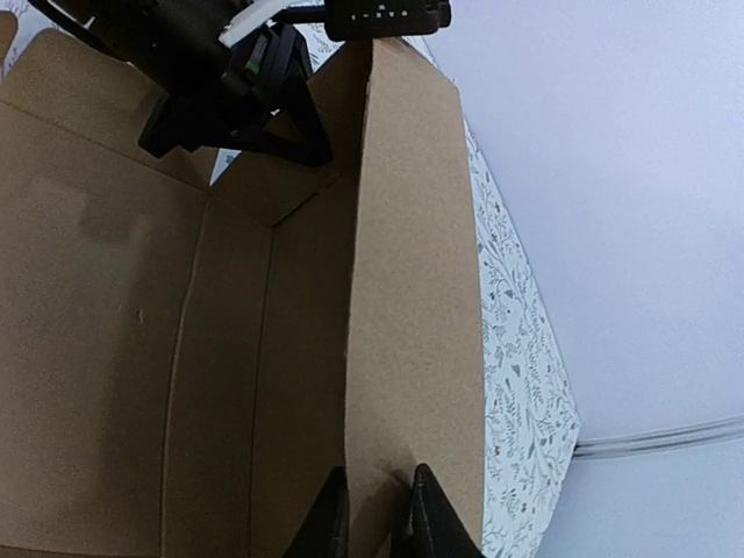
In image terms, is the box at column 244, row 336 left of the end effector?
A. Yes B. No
A
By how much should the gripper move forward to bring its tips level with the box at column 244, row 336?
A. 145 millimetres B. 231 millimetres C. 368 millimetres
A
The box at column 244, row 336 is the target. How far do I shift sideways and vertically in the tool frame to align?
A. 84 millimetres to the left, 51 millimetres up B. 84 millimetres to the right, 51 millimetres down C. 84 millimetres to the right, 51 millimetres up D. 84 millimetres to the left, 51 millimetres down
D
